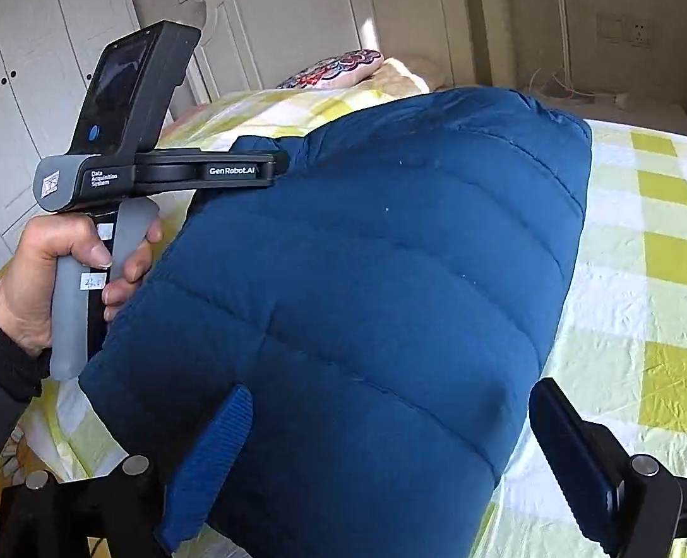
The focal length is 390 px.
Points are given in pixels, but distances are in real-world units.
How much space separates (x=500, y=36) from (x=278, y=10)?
869 mm

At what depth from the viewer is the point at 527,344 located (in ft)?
0.480

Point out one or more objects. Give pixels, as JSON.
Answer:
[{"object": "jacket", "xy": [388, 270]}]

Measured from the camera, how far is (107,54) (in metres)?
0.198

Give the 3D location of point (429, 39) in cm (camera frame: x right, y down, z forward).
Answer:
(24.9, -76.4, 105.1)

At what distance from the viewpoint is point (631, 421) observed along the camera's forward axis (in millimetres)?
141

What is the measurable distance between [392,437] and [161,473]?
70mm

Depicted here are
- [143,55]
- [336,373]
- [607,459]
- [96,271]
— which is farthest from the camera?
[96,271]

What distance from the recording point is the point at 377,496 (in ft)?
0.335

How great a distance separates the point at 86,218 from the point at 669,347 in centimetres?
34.0

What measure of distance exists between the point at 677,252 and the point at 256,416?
0.288 meters

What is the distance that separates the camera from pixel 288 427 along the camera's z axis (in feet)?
0.395

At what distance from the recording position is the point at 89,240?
19.0cm

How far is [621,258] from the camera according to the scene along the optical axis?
0.718 feet

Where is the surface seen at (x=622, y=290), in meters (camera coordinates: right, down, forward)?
(0.173, 0.007, 0.199)

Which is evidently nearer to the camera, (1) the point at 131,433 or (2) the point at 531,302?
(1) the point at 131,433

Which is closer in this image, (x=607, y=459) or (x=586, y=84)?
(x=607, y=459)

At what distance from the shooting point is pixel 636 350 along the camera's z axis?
0.167 metres
